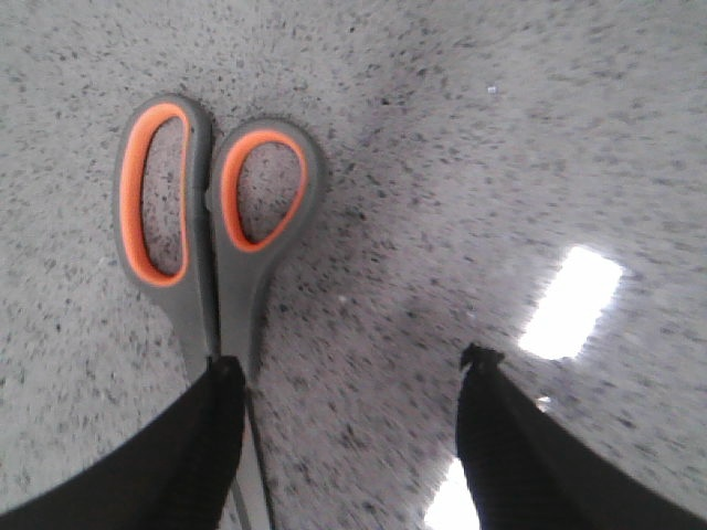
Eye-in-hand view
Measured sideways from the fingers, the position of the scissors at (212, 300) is 0.05 m left.
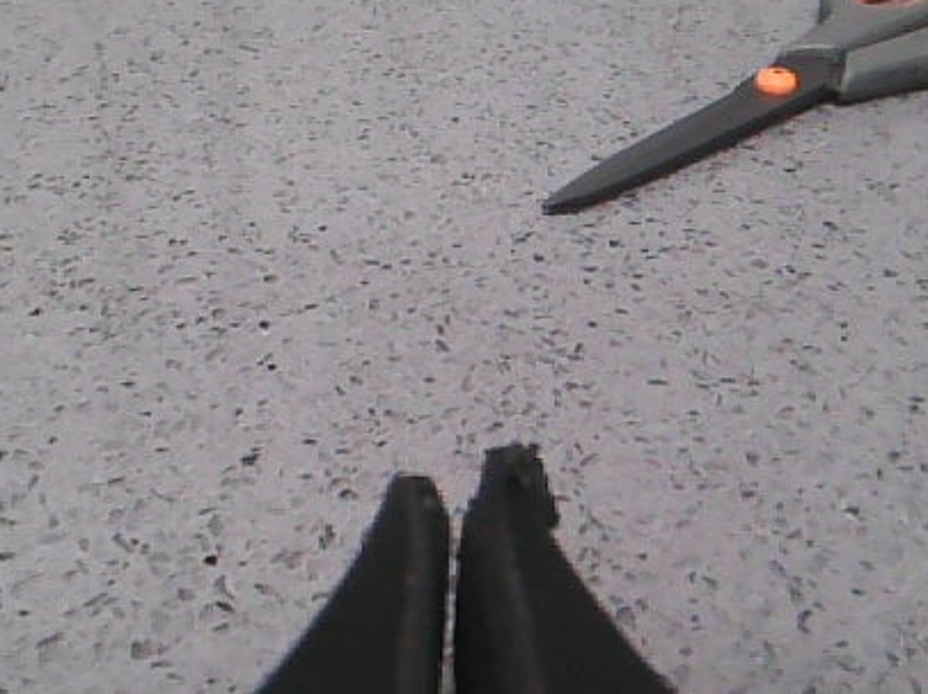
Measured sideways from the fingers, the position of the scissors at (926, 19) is 0.13 m right.
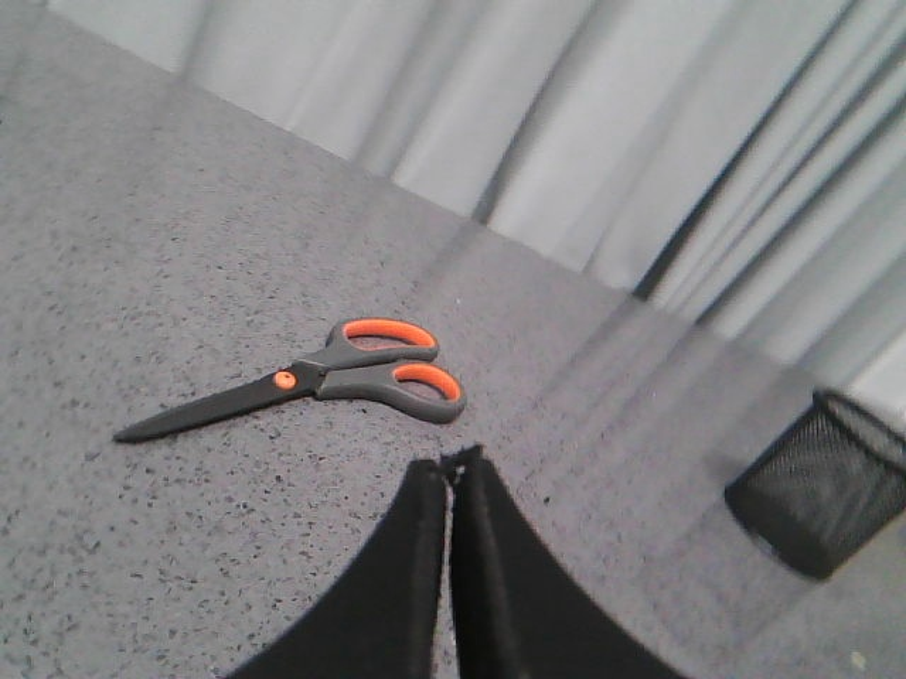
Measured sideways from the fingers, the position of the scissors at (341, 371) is 0.05 m left.
